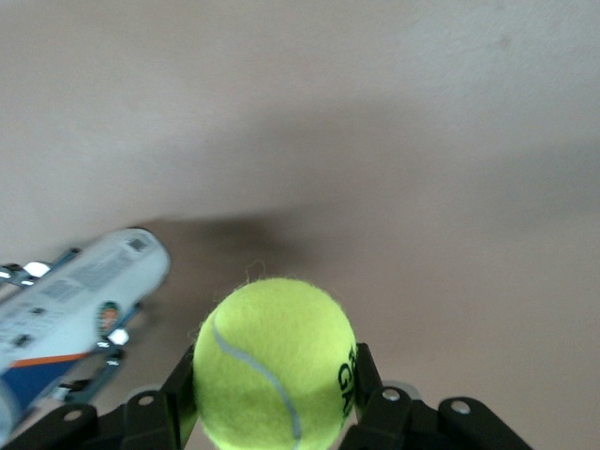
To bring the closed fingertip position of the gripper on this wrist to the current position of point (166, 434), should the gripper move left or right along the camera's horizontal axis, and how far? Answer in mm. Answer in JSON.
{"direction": "left", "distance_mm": 23}

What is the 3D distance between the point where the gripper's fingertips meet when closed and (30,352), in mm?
166

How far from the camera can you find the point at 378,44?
282mm

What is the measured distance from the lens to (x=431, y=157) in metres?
0.30

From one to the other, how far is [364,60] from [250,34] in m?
0.10

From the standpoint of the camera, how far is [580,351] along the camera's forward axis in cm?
33.3

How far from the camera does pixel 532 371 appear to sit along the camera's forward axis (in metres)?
0.35

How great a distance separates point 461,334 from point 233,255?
0.786ft

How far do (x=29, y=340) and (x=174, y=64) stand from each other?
0.24m

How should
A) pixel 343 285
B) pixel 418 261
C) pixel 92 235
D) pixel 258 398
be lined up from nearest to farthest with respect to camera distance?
pixel 258 398 → pixel 418 261 → pixel 343 285 → pixel 92 235

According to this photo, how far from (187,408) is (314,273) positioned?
24.3cm

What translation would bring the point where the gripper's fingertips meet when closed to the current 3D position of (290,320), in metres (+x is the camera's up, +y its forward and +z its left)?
(0.028, -0.041, -0.007)

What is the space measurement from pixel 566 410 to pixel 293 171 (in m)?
0.36

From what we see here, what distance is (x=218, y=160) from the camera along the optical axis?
0.34 m

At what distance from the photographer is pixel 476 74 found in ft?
0.90

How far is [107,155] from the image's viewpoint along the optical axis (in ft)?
1.19

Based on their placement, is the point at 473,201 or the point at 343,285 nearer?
the point at 473,201

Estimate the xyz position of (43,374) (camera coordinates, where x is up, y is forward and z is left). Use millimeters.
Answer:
(-92, 223, 161)

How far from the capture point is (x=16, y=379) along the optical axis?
20.8 cm

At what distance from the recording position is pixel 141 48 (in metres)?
0.32

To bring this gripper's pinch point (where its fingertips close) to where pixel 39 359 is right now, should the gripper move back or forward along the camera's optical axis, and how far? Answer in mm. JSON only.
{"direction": "forward", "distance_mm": 60}

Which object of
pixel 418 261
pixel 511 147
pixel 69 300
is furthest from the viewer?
pixel 418 261

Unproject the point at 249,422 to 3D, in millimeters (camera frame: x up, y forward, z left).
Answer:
(-62, 115, 17)

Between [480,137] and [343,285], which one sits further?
[343,285]

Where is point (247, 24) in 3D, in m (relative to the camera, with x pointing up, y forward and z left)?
(0.166, 0.297, 0.046)

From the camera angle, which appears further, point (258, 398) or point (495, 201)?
point (495, 201)

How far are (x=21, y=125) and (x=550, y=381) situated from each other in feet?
1.93
